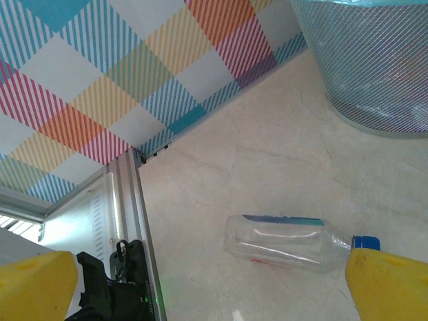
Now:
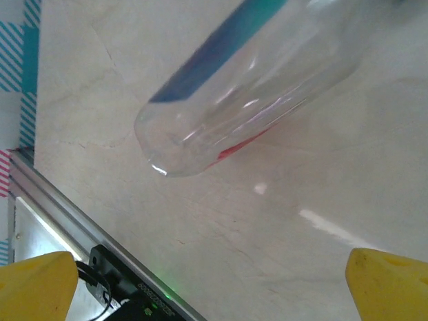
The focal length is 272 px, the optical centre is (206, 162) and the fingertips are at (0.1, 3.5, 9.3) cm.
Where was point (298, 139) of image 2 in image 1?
[287, 280]
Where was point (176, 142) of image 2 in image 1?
[236, 235]
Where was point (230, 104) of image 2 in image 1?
[272, 243]
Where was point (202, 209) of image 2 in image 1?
[218, 272]
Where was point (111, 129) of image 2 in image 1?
[203, 195]
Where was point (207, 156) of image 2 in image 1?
[245, 253]
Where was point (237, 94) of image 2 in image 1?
[278, 242]
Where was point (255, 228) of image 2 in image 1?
[235, 302]
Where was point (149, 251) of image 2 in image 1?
[168, 269]
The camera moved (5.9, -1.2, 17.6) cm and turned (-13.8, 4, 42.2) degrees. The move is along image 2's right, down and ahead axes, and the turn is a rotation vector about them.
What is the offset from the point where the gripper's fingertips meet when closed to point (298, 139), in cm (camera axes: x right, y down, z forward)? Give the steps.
Match in image 1: (287, 280)
Lens distortion: small
Without the rotation = (287, 280) rotated by (13.8, -4, -42.2) degrees = (297, 141)
Parallax in y = 141 - 139 = 2 px, too small to triangulate
Estimated depth: about 16.8 cm
Right of the camera = (x - centre x) * depth / focal length = (298 - 206) * 16.8 / 272 = 5.7 cm
Down from the camera = (y - centre y) * depth / focal length = (139 - 162) * 16.8 / 272 = -1.4 cm
Offset = (right, down, depth) - fingertips = (5.7, -1.4, 16.8) - (0.1, 3.5, 9.3) = (5.6, -4.9, 7.5) cm
Between the fingers? no
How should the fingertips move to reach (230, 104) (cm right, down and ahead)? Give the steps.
Match in image 1: (272, 243)
Lens distortion: small
Without the rotation = (272, 243) rotated by (13.8, -4, -42.2) degrees = (266, 124)
Parallax in x = 266 - 230 = 36 px
Pixels from centre = 266 - 206 = 60 px
Depth = (focal length * move right - pixels from centre * move ahead) / parallax = (272 * 5.9 - 60 * 17.6) / 36 = (1604.8 - 1056) / 36 = 548.8 / 36 = 15.2 cm
Right of the camera = (x - centre x) * depth / focal length = (230 - 206) * 15.2 / 272 = 1.3 cm
Down from the camera = (y - centre y) * depth / focal length = (104 - 162) * 15.2 / 272 = -3.2 cm
Offset = (right, down, depth) - fingertips = (1.3, -3.2, 15.2) - (0.1, 3.5, 9.3) = (1.2, -6.7, 5.9) cm
Between the fingers? no
